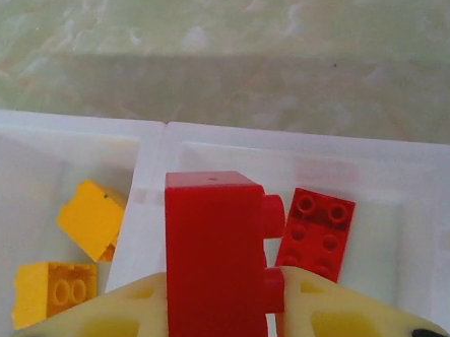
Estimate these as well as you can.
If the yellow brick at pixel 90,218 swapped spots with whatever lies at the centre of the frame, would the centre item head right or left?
left

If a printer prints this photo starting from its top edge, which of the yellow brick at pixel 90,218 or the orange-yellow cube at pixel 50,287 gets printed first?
the yellow brick

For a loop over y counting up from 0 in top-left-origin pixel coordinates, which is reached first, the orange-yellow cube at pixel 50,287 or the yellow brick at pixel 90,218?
the yellow brick

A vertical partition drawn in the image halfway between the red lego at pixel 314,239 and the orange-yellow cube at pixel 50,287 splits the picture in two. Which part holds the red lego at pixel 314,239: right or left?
right

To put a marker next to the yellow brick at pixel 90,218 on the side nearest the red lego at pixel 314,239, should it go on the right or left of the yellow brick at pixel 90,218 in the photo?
right

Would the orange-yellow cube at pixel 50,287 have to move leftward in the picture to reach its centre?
no

